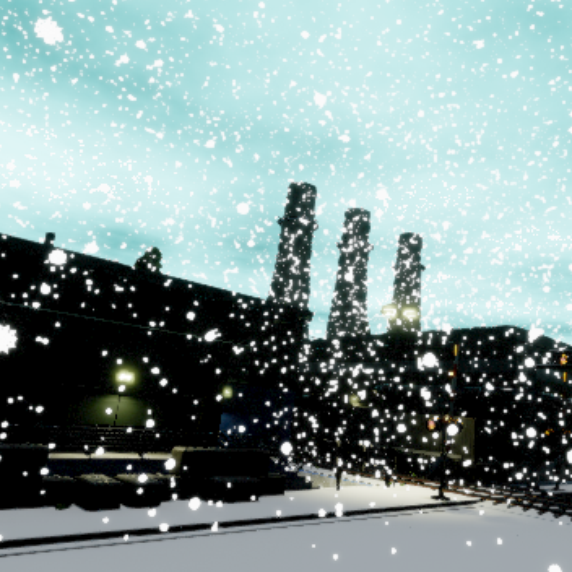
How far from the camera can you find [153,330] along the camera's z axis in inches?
929

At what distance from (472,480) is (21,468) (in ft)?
80.1

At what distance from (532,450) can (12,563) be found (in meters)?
28.7

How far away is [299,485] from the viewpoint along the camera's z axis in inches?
978

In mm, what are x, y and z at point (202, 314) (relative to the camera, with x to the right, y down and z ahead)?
(-4857, 1937, 34188)

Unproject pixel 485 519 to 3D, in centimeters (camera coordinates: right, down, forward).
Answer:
(870, 1020, 2135)

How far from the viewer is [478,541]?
1707cm

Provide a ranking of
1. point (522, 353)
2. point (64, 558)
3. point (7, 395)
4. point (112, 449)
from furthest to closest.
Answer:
point (522, 353)
point (112, 449)
point (7, 395)
point (64, 558)

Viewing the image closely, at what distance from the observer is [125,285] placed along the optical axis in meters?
31.4

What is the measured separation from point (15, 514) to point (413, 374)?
31564 millimetres

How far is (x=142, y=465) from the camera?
20.9 meters

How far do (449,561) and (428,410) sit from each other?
26825 mm

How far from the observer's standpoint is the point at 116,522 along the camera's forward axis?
16.5 m

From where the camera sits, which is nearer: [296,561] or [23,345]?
[296,561]

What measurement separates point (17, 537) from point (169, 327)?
19003 millimetres

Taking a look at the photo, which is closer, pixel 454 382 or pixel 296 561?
pixel 296 561

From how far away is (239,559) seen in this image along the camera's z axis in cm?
1398

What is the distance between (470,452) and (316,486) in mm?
11679

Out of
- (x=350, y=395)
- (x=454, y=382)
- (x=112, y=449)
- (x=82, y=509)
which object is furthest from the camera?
(x=350, y=395)

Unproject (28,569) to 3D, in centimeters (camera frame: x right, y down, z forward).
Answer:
(-547, 630, 1272)

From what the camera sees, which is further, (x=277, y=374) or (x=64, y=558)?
(x=277, y=374)

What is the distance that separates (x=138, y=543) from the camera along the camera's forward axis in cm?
1525

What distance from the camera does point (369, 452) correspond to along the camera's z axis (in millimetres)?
38085
